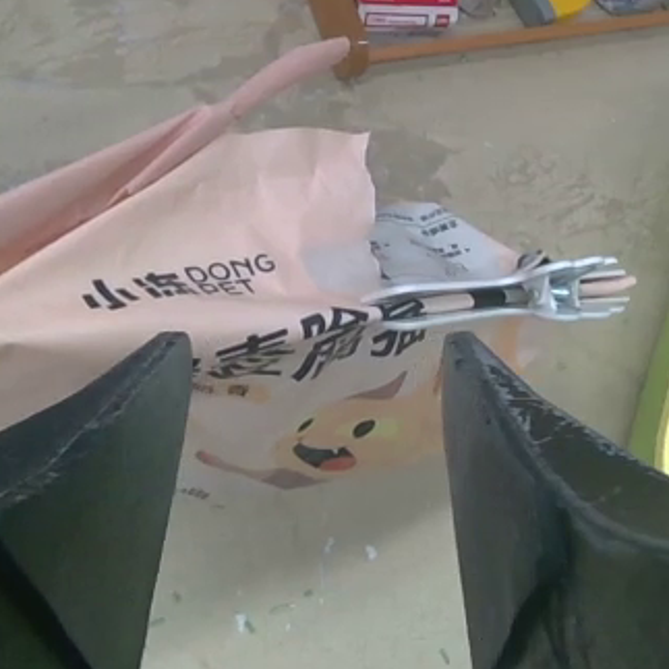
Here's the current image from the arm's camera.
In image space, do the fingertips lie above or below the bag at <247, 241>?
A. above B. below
B
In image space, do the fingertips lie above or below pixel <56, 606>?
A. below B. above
B
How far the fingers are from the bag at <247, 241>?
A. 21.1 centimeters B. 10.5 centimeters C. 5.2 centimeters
B
